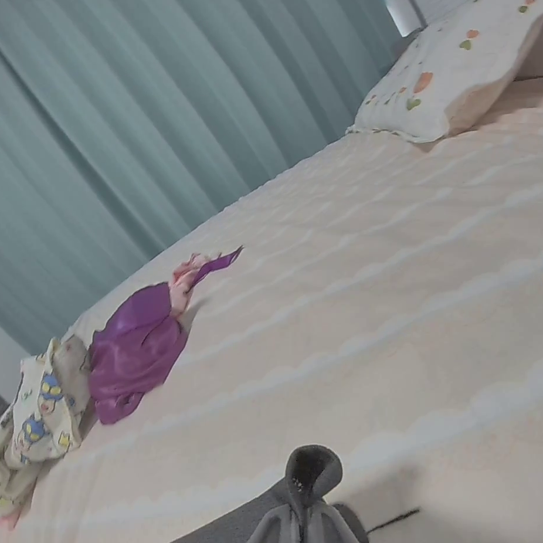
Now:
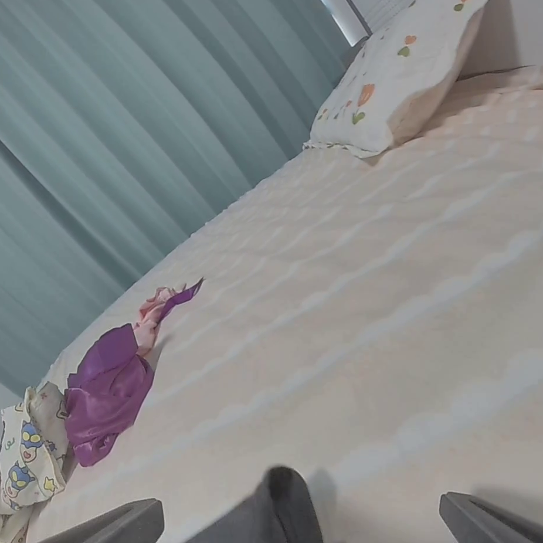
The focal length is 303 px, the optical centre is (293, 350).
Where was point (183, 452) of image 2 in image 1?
[222, 413]
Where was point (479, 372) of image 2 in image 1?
out of view
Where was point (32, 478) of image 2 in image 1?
[47, 432]
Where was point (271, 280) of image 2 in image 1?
[320, 250]
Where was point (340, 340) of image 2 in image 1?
[403, 310]
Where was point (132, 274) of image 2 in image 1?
[157, 245]
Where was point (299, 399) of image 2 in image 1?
[358, 364]
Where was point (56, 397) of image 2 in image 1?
[80, 351]
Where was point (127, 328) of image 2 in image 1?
[163, 286]
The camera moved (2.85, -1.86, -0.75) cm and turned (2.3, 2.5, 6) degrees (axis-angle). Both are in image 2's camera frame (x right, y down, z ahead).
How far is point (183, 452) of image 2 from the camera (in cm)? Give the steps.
Same point in image 1: (222, 413)
Lens distortion: too large to triangulate
Depth ≈ 22.1 cm
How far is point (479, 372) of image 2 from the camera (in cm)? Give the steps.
Same point in image 1: out of view, so can't triangulate
Depth ≈ 12.8 cm
